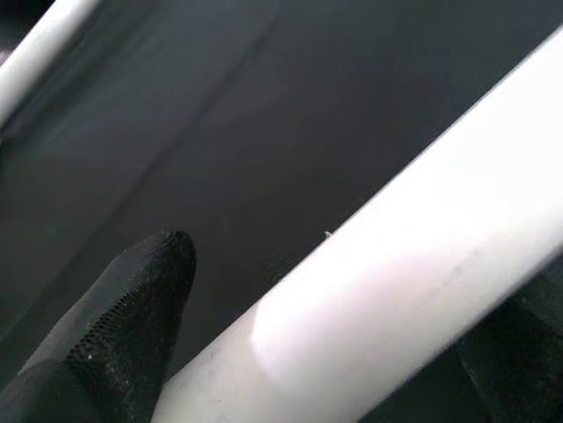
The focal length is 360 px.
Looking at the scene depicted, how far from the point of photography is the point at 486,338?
60 millimetres

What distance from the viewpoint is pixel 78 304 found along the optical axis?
66 millimetres

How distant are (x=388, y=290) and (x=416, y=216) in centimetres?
1.4

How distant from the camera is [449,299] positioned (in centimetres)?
6.2

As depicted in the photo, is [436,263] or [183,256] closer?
[436,263]

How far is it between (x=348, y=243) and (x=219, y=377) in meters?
0.04

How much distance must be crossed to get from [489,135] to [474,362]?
4.0 cm

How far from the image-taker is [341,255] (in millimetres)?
69

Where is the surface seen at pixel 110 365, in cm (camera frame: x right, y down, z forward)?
(-3.0, 2.6, 6.1)

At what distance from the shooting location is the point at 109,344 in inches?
2.38

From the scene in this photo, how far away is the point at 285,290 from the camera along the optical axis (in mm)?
74

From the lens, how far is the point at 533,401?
64 mm

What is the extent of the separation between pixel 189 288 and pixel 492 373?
0.06m

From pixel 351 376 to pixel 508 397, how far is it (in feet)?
0.10

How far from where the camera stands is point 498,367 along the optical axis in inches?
2.49

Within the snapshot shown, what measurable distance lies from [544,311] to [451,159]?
30mm

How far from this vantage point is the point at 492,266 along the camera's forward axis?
0.06 meters

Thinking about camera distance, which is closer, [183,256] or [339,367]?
[339,367]

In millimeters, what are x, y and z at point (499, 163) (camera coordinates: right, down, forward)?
(37, -8, 62)

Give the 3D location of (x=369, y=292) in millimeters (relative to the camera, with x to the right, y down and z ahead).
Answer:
(15, 14, 64)
